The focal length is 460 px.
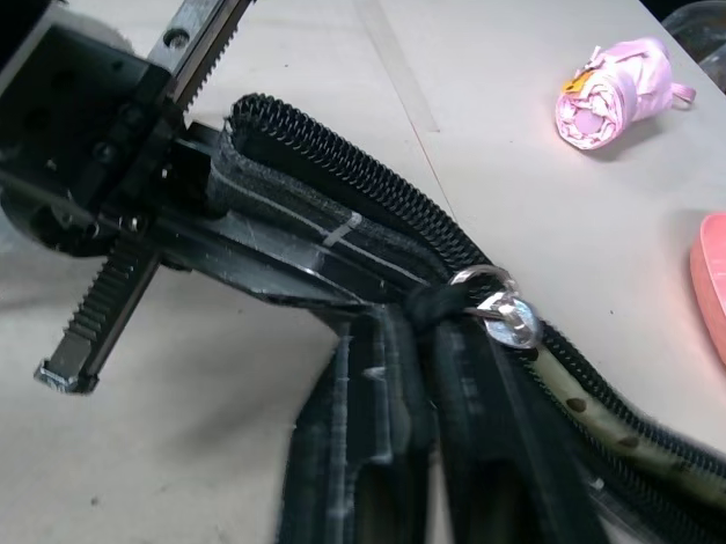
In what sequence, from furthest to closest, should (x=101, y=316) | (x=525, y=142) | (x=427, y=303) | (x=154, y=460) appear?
(x=525, y=142) > (x=154, y=460) > (x=101, y=316) > (x=427, y=303)

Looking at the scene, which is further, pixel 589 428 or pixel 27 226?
pixel 27 226

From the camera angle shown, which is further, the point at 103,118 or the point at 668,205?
the point at 668,205

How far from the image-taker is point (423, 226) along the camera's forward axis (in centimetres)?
9.1

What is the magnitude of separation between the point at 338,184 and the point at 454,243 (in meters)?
0.026

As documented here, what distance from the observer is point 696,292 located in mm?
292

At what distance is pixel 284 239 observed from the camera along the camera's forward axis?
9.6cm

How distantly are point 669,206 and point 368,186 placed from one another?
352mm

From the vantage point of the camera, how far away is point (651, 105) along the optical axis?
0.345m

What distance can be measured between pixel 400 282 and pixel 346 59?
288 mm

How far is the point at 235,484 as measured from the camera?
174 millimetres

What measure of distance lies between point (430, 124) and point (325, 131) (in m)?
0.249

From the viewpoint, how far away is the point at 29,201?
11.4 centimetres

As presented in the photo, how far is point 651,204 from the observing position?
1.129 ft

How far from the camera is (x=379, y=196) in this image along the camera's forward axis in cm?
8.9

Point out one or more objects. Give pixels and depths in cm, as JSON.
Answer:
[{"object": "grid pouch", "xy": [343, 242], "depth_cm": 9.3}]

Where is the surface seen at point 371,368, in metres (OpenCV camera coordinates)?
(0.001, 0.015, 0.069)

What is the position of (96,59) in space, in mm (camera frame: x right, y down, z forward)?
(-62, -49, 104)
